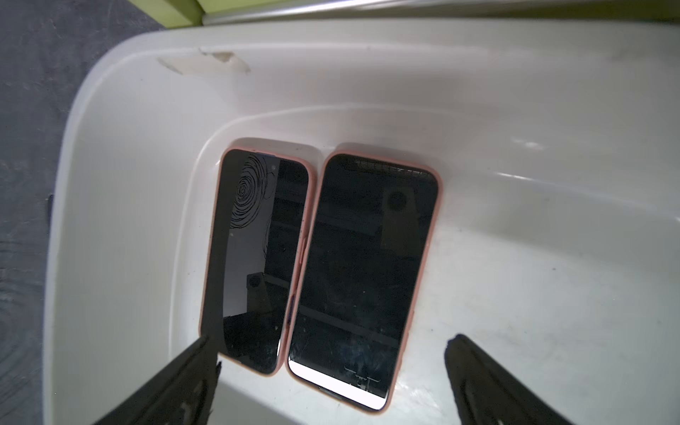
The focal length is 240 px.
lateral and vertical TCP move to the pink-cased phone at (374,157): right 0.024 meters, up 0.050 meters
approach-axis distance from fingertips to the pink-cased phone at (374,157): 0.086 meters
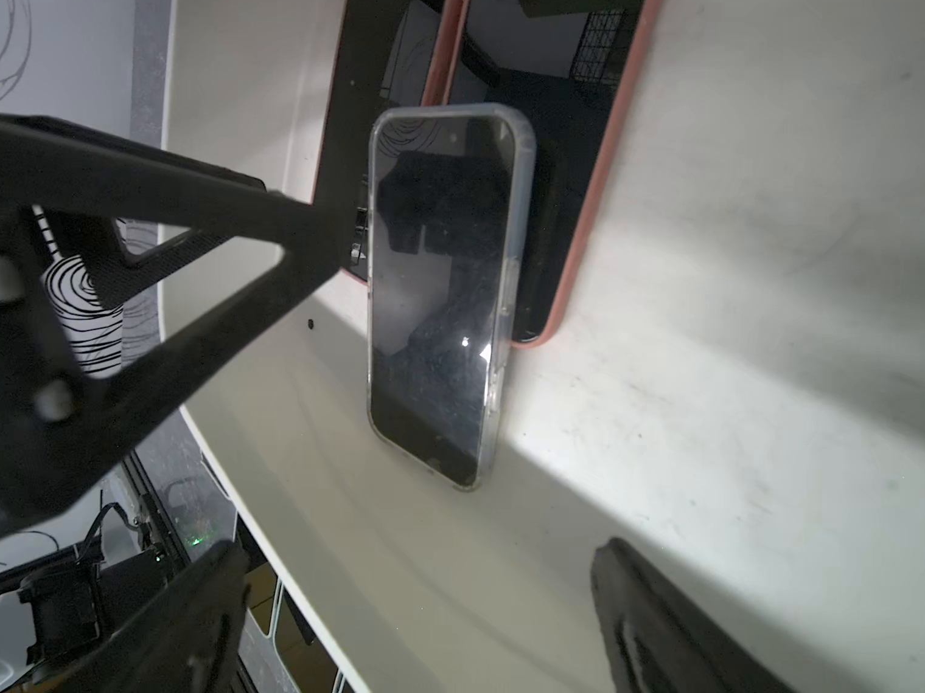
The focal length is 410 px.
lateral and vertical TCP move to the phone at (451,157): right 0.010 meters, up 0.072 meters
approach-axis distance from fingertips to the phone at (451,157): 0.108 meters
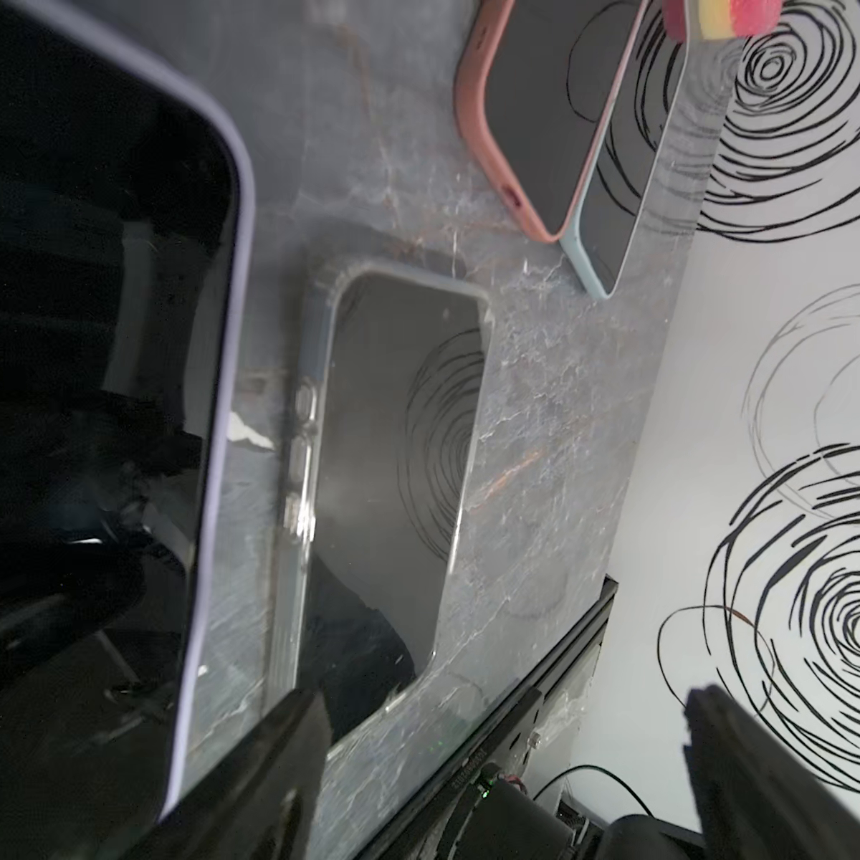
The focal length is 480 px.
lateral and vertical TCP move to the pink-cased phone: left 0.009 meters, up 0.111 meters
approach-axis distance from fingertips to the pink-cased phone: 0.105 meters
